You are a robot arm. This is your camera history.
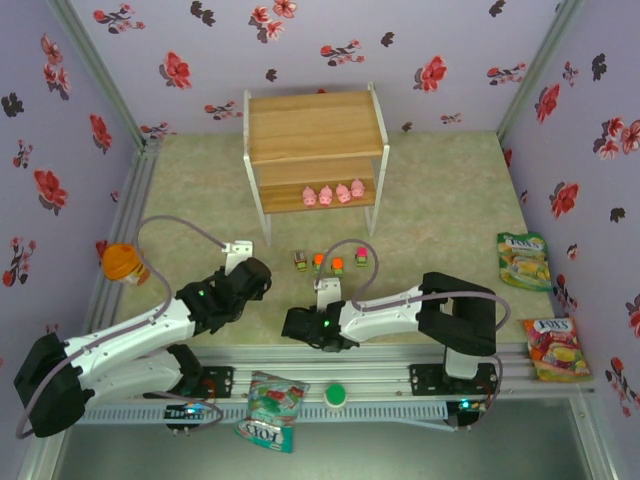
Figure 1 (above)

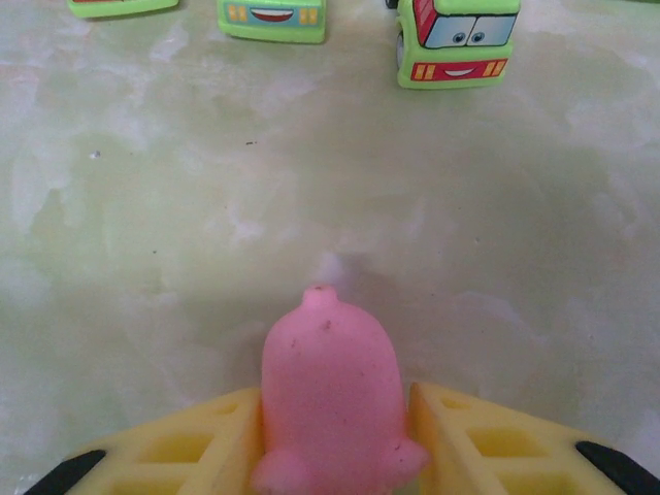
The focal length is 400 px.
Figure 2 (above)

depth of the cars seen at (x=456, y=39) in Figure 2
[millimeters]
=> 98
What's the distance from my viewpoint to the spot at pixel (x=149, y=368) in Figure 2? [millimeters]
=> 100
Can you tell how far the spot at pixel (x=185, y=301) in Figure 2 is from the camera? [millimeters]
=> 104
